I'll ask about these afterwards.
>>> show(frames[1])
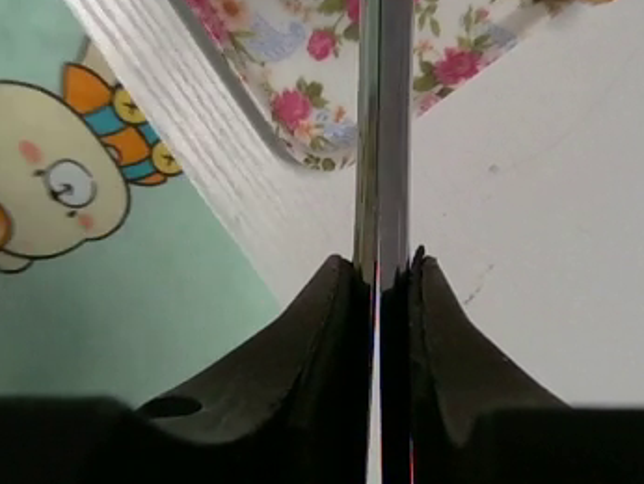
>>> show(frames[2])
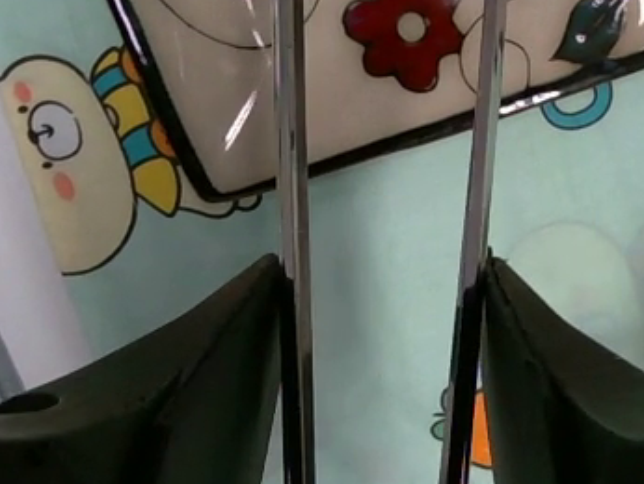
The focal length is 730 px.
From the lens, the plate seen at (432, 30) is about 22.7 cm away.
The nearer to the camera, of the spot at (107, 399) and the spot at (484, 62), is the spot at (107, 399).
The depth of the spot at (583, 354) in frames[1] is 40.2 cm.
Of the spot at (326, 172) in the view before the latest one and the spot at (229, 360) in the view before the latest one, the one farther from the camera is the spot at (326, 172) in the view before the latest one.
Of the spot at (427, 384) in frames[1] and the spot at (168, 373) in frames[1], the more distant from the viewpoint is the spot at (168, 373) in frames[1].
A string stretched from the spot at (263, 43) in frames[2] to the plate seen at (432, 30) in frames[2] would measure 5.4 cm.
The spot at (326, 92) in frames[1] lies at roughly 32.1 cm from the camera.
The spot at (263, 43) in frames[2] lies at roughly 22.9 cm from the camera.
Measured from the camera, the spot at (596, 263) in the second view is 25.7 cm away.
